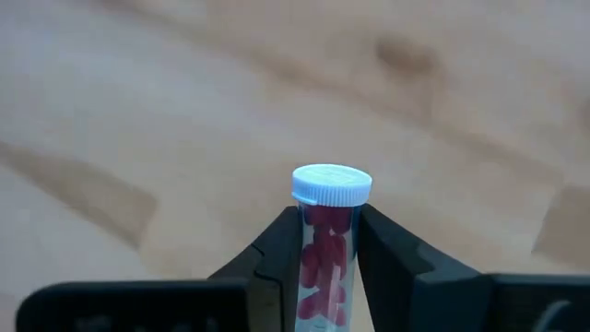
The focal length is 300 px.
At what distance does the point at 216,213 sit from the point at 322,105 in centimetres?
7.8

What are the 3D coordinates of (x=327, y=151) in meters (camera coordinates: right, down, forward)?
(0.014, -0.008, 0.154)

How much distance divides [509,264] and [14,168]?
26.5cm

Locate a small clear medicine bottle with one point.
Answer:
[324, 249]

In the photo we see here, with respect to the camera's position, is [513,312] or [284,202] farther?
[284,202]

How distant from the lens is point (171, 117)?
15.7 cm

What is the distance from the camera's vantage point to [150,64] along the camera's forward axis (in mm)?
158

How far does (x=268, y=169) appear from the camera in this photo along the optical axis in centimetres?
15.5

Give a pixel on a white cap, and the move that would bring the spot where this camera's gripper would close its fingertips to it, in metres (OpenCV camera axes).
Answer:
(333, 184), offset (-0.001, -0.013, -0.017)

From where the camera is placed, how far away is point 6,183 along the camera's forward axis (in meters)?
0.160

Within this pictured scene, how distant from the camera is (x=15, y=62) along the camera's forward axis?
16.1 centimetres

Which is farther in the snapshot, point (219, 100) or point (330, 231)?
point (219, 100)

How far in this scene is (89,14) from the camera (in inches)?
6.28

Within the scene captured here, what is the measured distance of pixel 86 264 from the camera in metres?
0.158

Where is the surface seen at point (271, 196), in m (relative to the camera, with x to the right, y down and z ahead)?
(-0.015, 0.016, 0.155)

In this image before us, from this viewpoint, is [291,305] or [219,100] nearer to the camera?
[291,305]

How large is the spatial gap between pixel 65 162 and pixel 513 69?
24.0 cm

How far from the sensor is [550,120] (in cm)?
15.1
